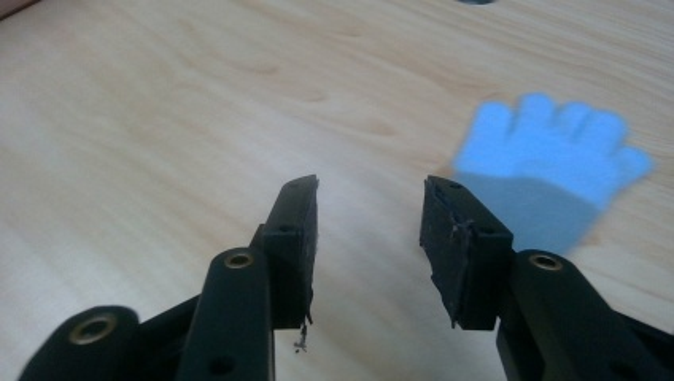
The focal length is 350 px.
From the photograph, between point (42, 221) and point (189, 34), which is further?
point (189, 34)

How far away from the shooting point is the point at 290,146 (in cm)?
20.0

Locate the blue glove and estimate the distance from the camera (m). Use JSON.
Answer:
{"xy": [549, 156], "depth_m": 0.180}

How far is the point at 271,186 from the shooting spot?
187 mm

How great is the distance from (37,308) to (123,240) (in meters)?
0.045

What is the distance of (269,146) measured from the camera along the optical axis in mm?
201

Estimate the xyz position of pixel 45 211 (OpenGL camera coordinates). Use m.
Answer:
(-0.156, -0.012, -0.183)

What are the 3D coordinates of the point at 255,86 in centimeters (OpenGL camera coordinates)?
(-5.3, 6.8, -22.5)

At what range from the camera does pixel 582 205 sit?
0.537ft

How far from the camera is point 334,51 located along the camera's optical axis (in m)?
0.240

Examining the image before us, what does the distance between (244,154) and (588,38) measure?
0.817 ft

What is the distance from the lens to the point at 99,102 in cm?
22.2

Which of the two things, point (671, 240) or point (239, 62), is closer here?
point (671, 240)

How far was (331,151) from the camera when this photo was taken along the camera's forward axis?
198mm

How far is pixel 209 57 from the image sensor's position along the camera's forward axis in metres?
0.240

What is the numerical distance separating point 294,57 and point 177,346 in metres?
0.212

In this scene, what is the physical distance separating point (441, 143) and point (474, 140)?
0.018 meters
